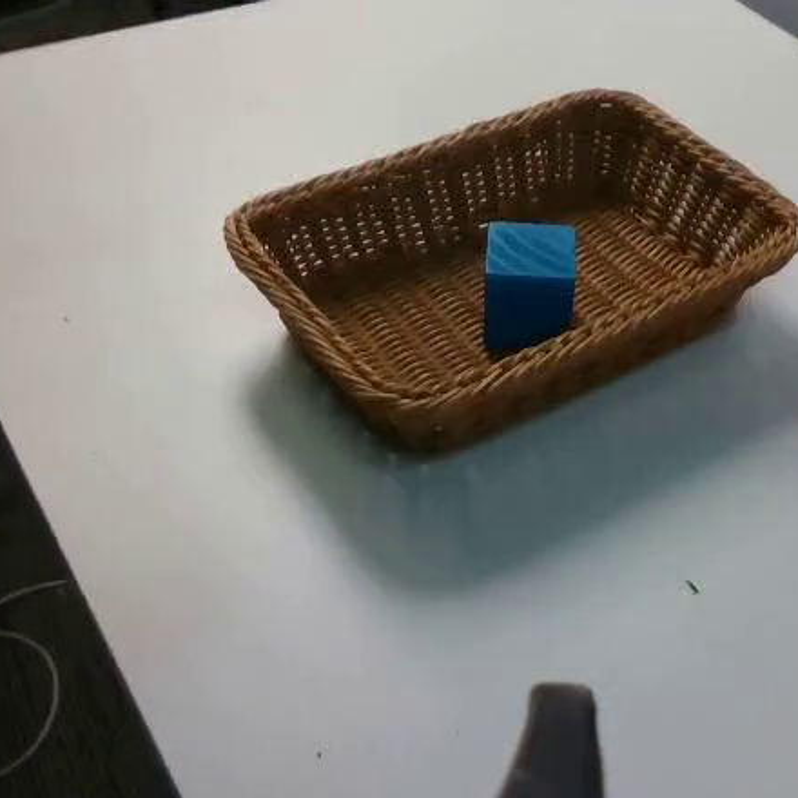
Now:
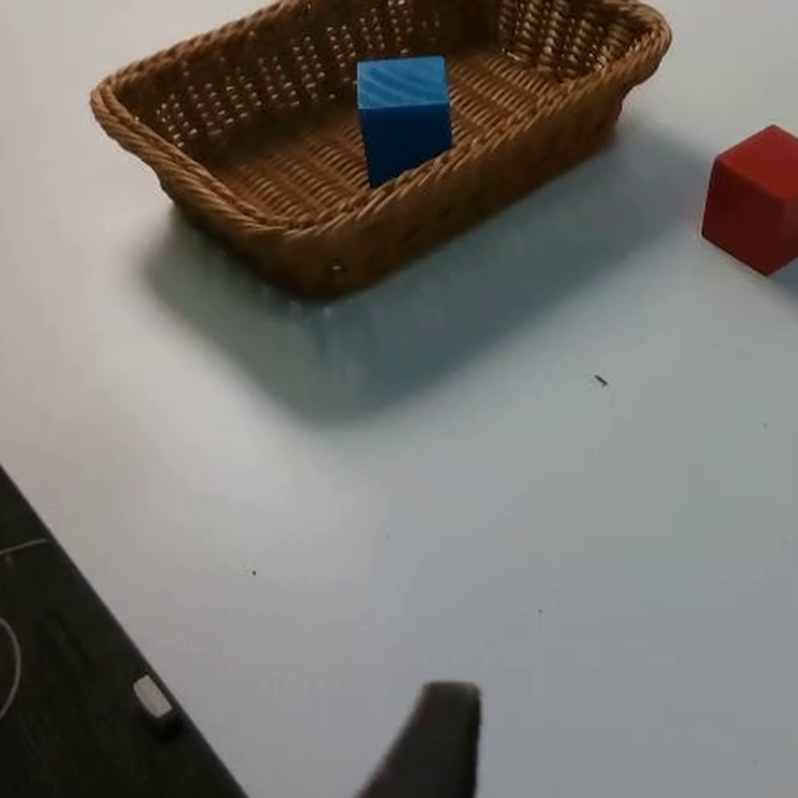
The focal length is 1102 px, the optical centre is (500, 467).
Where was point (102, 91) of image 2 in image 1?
[236, 219]
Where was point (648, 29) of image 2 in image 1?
[783, 223]
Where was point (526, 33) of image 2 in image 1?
[657, 199]
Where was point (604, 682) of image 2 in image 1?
out of view
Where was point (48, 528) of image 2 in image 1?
[119, 671]
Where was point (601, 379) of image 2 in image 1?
[692, 586]
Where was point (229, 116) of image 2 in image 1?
[355, 250]
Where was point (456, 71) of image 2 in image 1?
[583, 228]
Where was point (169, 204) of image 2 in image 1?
[284, 332]
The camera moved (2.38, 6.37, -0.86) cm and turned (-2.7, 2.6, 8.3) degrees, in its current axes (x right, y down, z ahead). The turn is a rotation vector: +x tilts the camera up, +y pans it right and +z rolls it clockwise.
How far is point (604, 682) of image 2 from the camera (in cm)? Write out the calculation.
Match in image 1: out of view, so can't triangulate
Depth by eye: about 43.6 cm
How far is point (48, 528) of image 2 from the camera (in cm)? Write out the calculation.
Match in image 1: (119, 671)
Lens distortion: small
Without the rotation = (119, 671) rotated by (2.7, -2.6, -8.3) degrees = (96, 677)
Shift in y = 677 - 528 = 149 px
Pixels from centre = 677 - 467 = 210 px
Depth = (focal length * move down - pixels from centre * move ahead) / shift = (1102 * 6.37 - 210 * (-0.86)) / 149 = (7019.74 - (-180.6)) / 149 = 7200.34 / 149 = 48.3 cm
